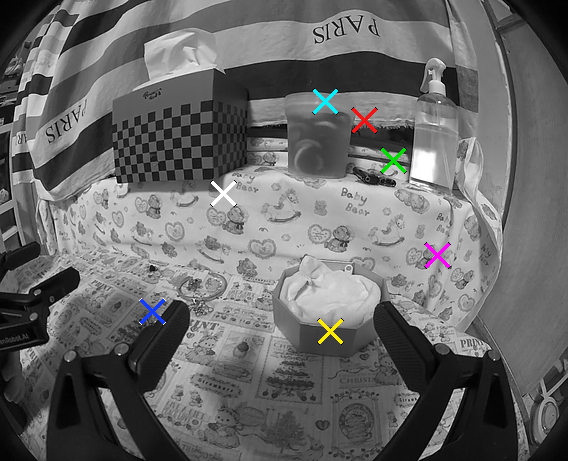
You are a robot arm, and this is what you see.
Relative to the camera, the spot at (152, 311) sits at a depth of 21.7 centimetres.
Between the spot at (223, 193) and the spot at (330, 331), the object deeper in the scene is the spot at (223, 193).
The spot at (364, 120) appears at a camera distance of 26.4 centimetres.
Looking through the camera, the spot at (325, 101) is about 20.4 centimetres away.
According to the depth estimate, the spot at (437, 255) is 24.3 centimetres from the camera.
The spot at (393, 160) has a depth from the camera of 31.7 centimetres.
